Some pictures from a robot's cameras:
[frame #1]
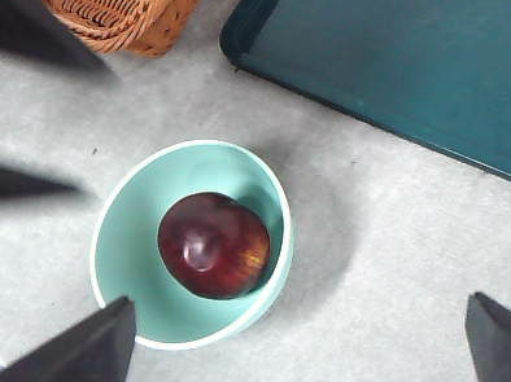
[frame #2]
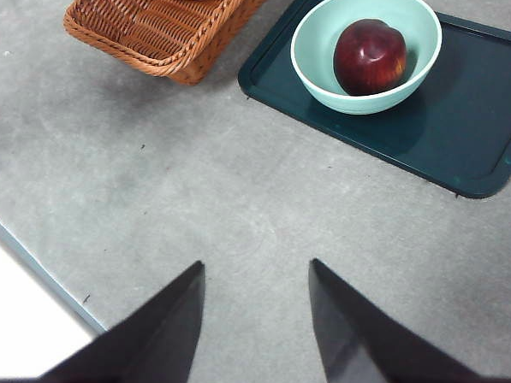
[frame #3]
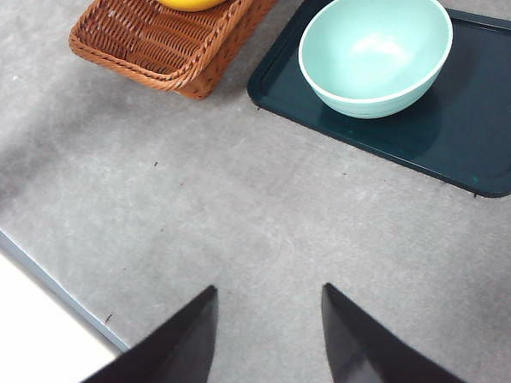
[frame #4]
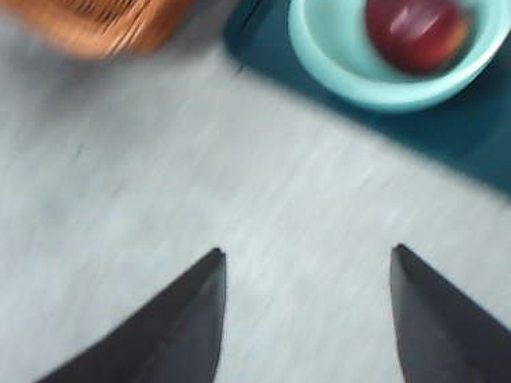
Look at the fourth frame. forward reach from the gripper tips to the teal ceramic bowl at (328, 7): 0.27 m
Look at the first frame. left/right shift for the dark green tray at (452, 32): Right by 0.10 m
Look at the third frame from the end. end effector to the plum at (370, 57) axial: 0.22 m
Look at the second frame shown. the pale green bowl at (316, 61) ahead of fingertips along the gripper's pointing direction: 0.28 m
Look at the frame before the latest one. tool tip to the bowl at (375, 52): 0.32 m
